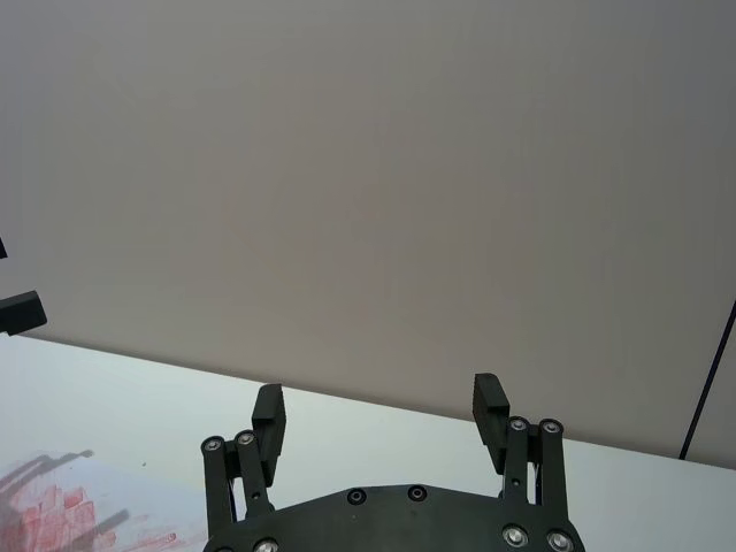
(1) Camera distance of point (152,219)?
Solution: The distance between the lens and point (152,219) is 18 in.
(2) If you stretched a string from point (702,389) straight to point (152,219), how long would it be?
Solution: Point (702,389) and point (152,219) sit about 20 in from each other.
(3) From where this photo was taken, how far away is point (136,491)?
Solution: Along the camera's viewing axis, point (136,491) is 14 in out.
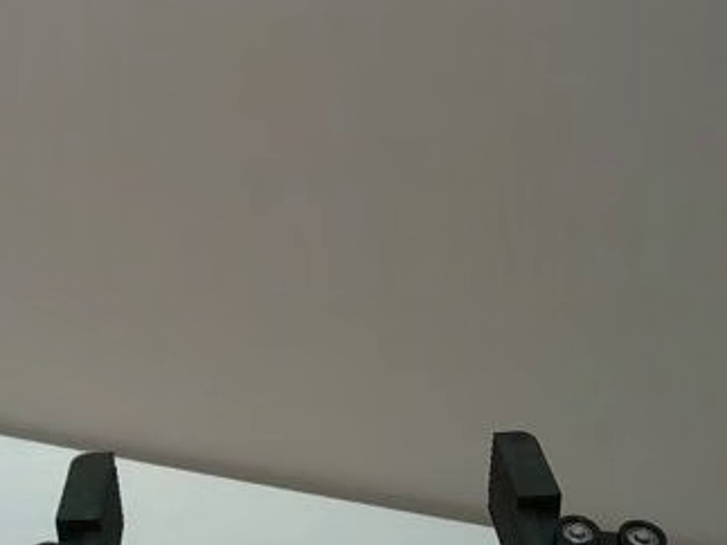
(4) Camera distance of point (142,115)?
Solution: The distance between the lens and point (142,115) is 15 in.
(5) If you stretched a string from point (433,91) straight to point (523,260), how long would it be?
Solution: Point (433,91) and point (523,260) sit about 3 in from each other.
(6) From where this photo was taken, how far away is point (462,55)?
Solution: Along the camera's viewing axis, point (462,55) is 14 in out.
